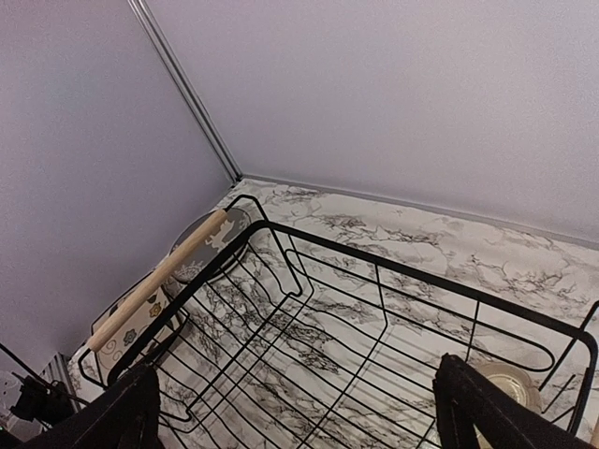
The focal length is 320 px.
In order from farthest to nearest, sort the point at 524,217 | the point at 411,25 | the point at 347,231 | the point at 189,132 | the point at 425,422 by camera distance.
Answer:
1. the point at 189,132
2. the point at 347,231
3. the point at 524,217
4. the point at 411,25
5. the point at 425,422

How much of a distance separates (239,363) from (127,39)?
0.77 meters

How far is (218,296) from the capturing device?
0.59 m

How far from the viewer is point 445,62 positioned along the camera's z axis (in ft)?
1.18

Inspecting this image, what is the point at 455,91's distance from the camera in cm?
38.0

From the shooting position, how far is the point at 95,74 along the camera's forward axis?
0.62 m

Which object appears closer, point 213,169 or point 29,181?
point 29,181

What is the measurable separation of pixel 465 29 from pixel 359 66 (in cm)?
18.2

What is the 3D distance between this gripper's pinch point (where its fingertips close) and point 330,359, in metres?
0.35

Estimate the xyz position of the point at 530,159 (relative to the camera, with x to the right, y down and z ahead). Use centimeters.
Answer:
(33.6, -8.9, 36.3)

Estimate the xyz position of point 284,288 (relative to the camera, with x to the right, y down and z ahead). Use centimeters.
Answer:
(-1.3, 11.4, 54.7)

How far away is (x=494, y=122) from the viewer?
369 millimetres

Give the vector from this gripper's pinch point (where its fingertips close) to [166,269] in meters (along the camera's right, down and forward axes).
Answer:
(-0.155, 0.006, 0.279)

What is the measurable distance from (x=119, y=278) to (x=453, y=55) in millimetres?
866

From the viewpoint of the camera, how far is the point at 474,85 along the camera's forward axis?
1.158ft

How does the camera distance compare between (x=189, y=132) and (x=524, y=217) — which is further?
(x=189, y=132)

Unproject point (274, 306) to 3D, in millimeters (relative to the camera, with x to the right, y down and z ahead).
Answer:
(-27, 133, 500)

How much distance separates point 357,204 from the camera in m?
0.63

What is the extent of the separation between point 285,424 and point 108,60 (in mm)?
831

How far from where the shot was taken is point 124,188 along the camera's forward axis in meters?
0.74

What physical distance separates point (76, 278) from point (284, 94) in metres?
0.66

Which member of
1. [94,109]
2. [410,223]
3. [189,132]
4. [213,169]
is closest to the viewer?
[410,223]

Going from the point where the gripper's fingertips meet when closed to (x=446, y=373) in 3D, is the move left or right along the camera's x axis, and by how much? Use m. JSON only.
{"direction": "right", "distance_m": 0.048}

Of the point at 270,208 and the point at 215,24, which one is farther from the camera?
the point at 270,208

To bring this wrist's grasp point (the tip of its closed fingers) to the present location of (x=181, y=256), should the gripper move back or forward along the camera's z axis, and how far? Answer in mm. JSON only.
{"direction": "forward", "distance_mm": 291}

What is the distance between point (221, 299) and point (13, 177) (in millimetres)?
548

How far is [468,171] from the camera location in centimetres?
45.6
